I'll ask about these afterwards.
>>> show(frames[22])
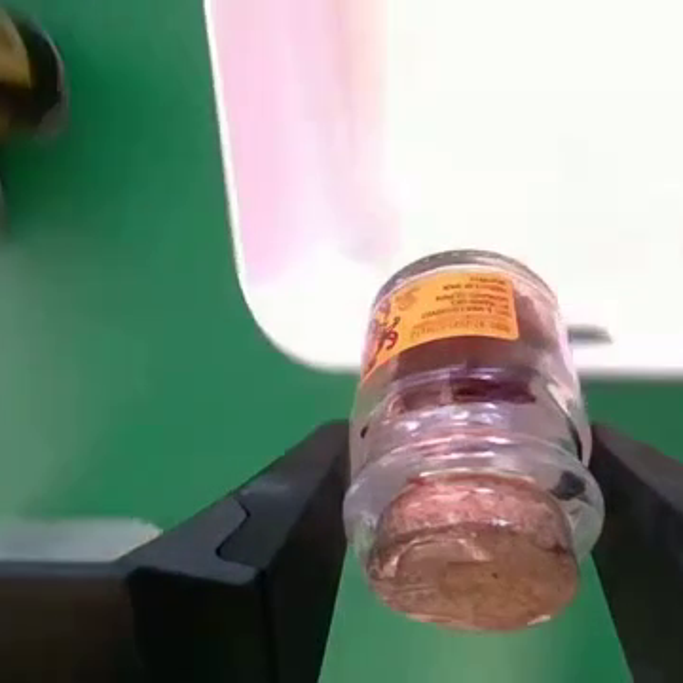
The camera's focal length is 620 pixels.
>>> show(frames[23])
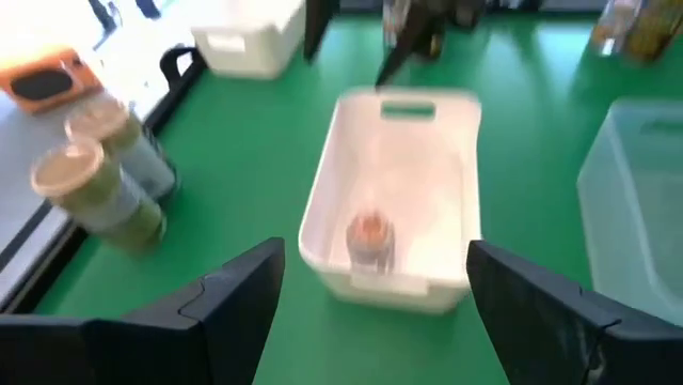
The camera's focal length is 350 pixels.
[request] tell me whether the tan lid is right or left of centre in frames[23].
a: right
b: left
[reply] b
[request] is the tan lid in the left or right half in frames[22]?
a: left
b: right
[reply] b
